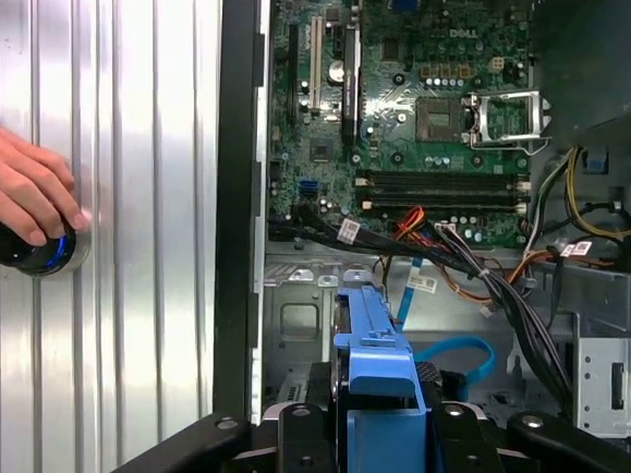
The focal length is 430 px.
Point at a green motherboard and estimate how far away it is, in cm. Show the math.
Position in the image: (443, 50)
Edge pixels: (393, 224), (406, 12)
Apparent size = sqrt((406 - 393)^2 + (224 - 12)^2) = 212 px
True size: about 20.2 cm
Depth = focal length * true size / apparent size = 430 * 20.2 / 212 = 41.0 cm
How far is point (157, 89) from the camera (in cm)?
42.0
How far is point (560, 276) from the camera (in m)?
0.330
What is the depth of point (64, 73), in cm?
41.7
